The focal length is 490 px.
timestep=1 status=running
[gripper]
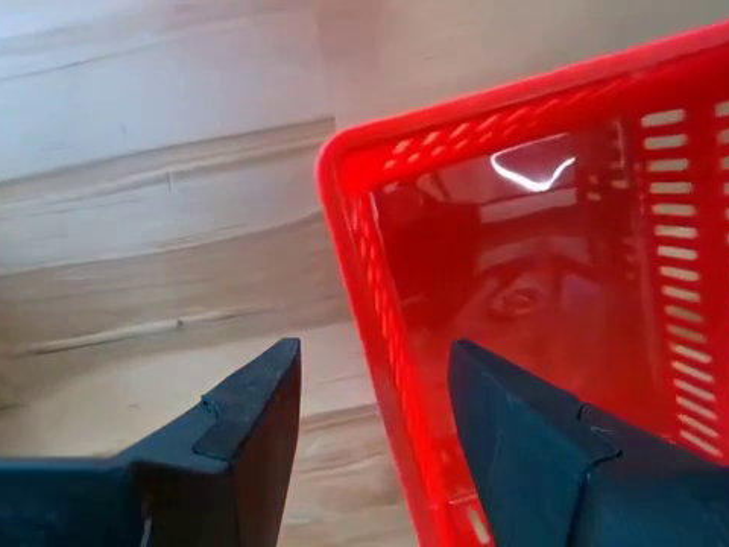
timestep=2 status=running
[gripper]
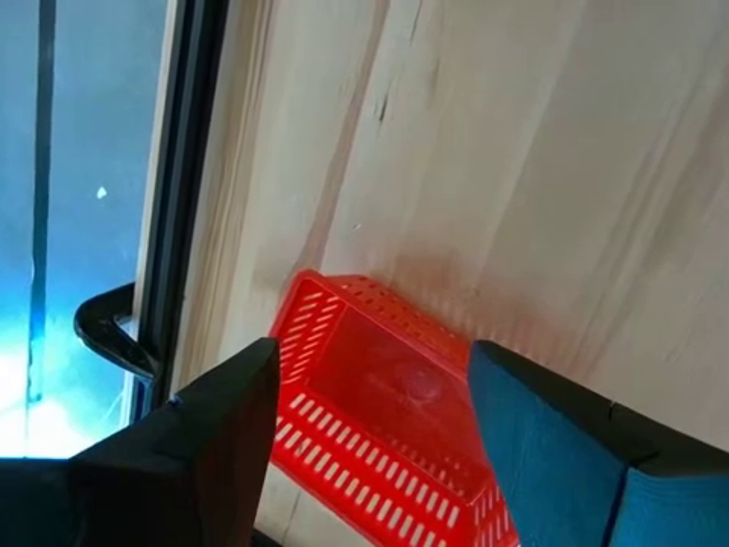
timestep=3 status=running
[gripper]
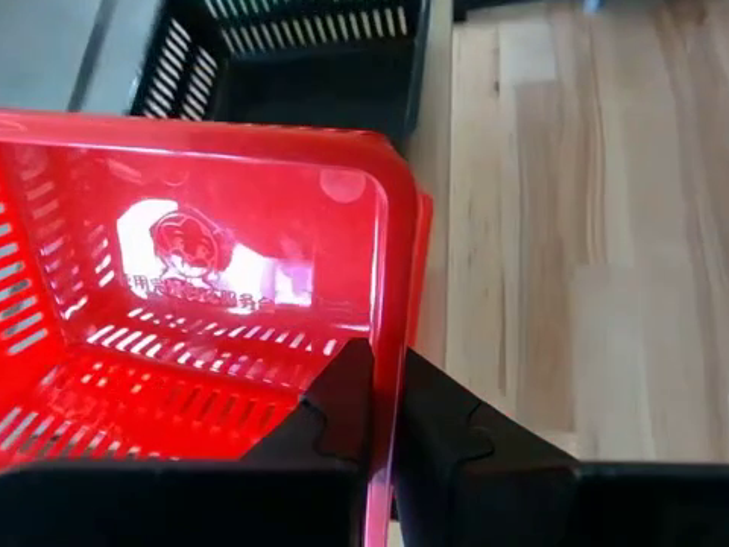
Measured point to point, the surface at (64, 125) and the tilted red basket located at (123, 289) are 110 mm apart.
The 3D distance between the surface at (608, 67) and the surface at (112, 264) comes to 410 mm.
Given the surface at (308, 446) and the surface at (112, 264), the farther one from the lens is the surface at (112, 264).
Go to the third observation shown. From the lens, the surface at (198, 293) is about 184 mm away.
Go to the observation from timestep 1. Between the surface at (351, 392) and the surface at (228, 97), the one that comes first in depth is the surface at (228, 97).
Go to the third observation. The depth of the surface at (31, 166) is 168 mm.
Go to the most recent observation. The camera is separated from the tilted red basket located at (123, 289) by 188 mm.
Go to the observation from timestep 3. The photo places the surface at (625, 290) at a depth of 352 mm.
